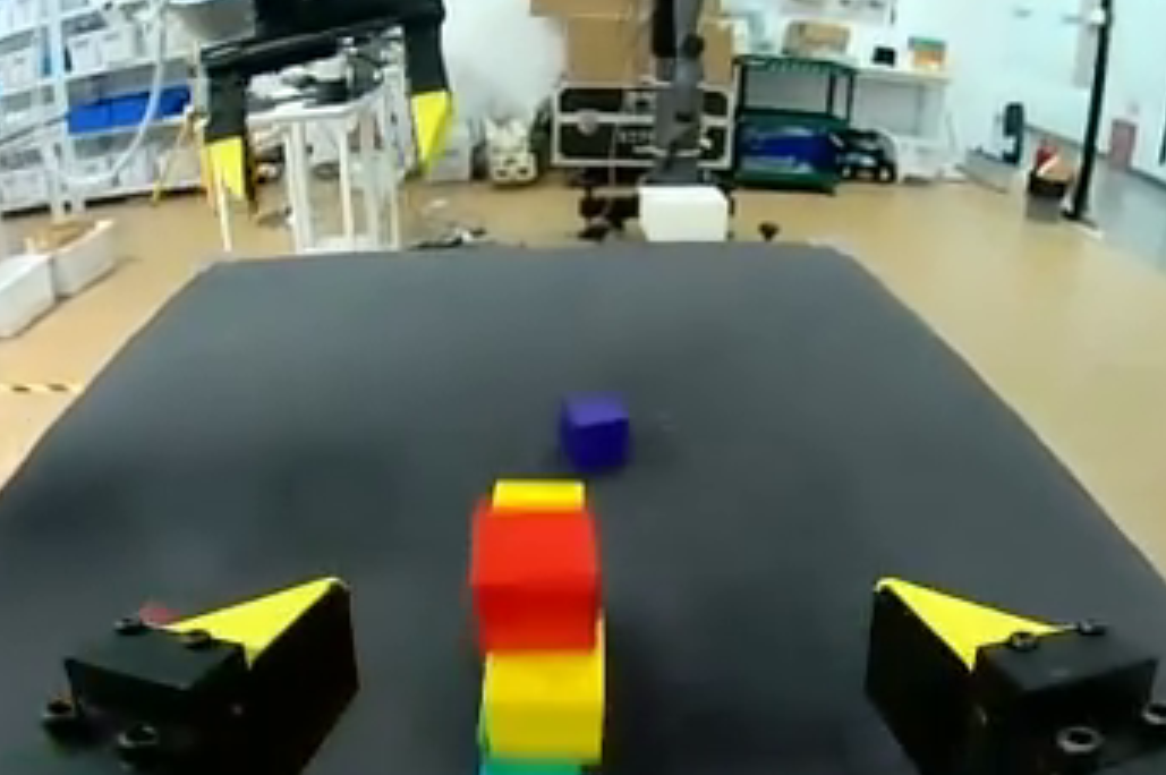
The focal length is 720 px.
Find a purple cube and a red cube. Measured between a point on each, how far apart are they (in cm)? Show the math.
Purple cube: pixel (596, 423), depth ≈ 38.5 cm
Red cube: pixel (535, 559), depth ≈ 16.7 cm
Gap in the image plane ≈ 0.8 cm
Depth gap = 38.5 - 16.7 = 21.8 cm
Straight-line distance = √(gap in the image plane² + depth gap²) = √(0.8² + 21.8²) = 21.8 cm
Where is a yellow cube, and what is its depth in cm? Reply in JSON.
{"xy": [542, 701], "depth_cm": 16.1}
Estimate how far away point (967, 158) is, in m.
4.540
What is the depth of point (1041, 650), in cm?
6.8
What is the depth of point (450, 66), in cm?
398.6
